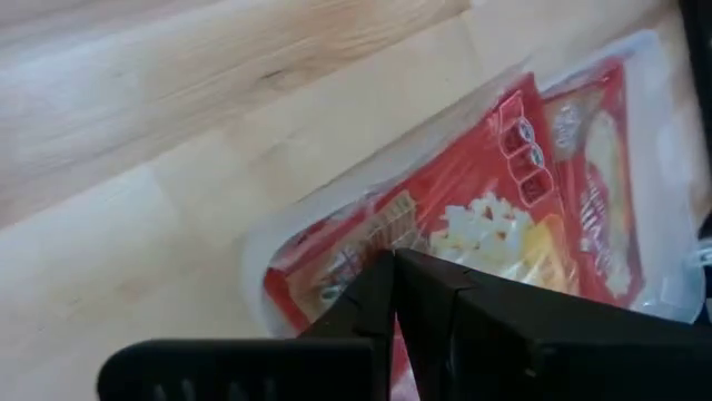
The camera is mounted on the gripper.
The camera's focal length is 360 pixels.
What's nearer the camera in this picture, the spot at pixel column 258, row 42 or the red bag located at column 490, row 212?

The spot at pixel column 258, row 42.

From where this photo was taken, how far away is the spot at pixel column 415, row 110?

Roughly 201 mm.

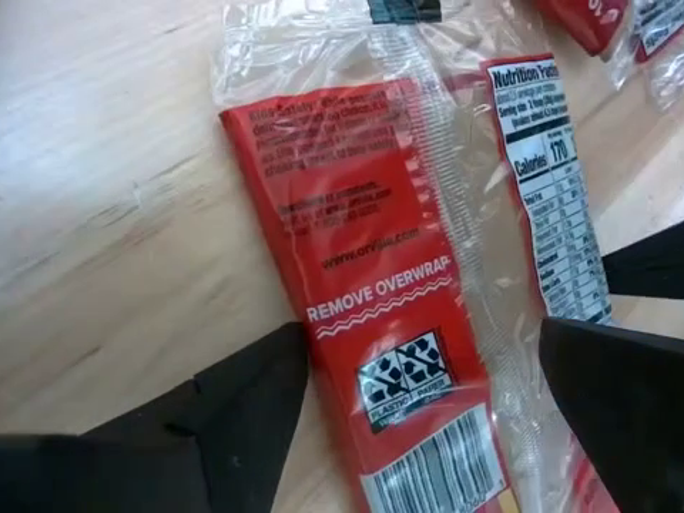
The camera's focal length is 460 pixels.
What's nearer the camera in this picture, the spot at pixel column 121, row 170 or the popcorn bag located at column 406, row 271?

The spot at pixel column 121, row 170.

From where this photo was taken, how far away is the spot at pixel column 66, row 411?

Roughly 79 mm.

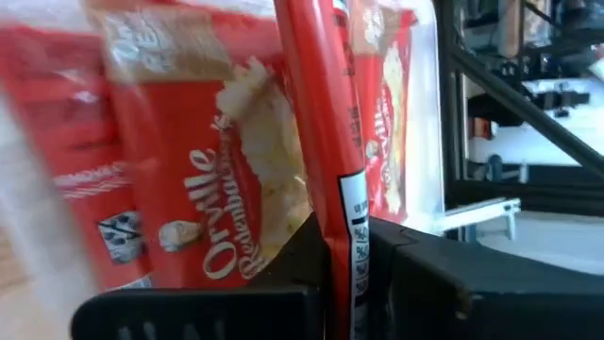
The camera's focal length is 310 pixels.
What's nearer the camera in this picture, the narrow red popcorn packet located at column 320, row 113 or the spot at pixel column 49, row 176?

The narrow red popcorn packet located at column 320, row 113.

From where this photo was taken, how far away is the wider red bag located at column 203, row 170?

Roughly 118 mm.

